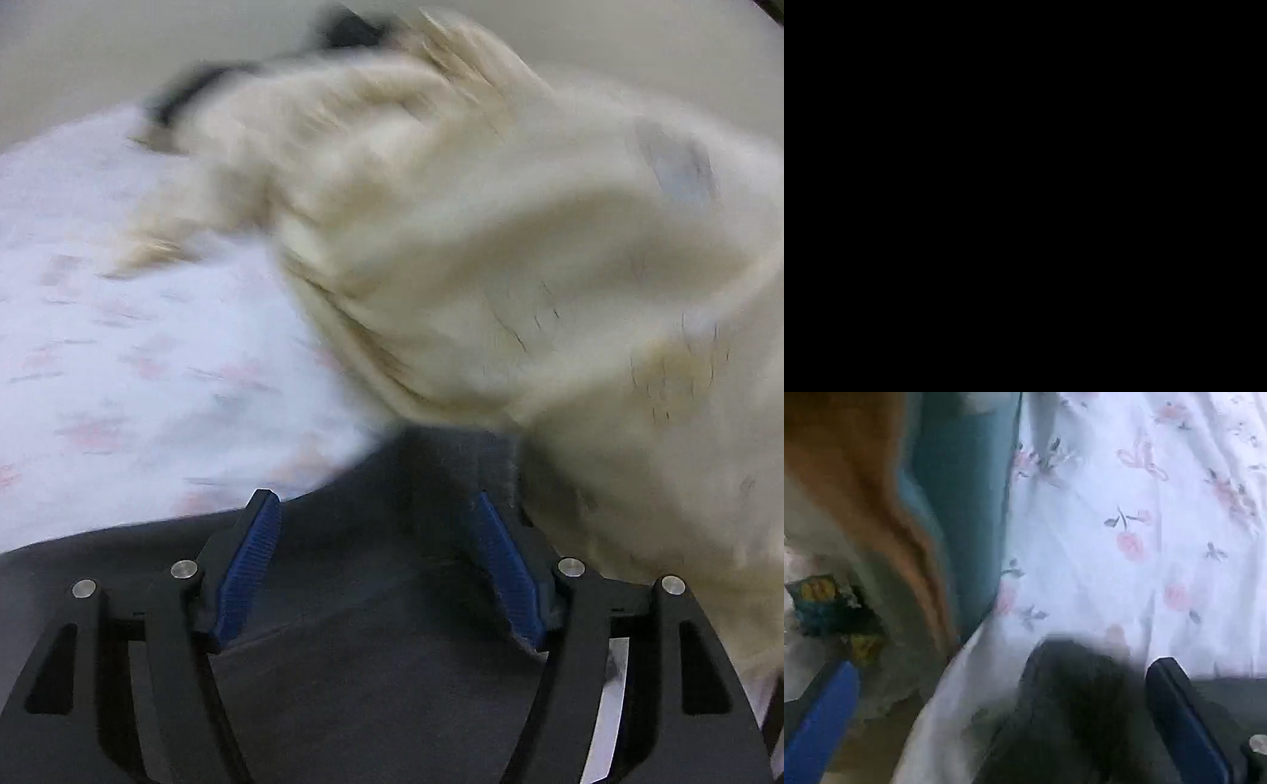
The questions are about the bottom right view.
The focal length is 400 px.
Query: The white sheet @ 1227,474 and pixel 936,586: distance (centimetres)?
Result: 26.6
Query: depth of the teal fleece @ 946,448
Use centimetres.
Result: 10.9
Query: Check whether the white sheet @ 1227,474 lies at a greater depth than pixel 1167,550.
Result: Yes.
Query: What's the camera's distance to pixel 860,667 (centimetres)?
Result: 56.9
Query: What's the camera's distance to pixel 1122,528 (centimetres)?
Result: 24.4
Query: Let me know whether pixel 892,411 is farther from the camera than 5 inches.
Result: No.
